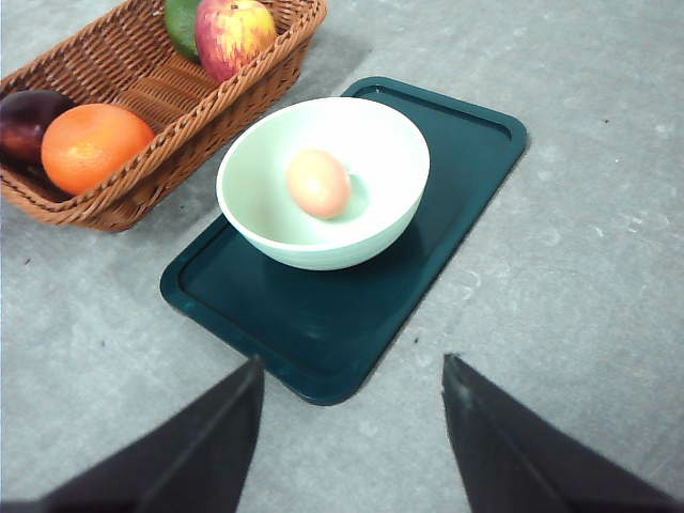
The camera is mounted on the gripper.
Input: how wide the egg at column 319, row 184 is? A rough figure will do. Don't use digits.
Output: five centimetres
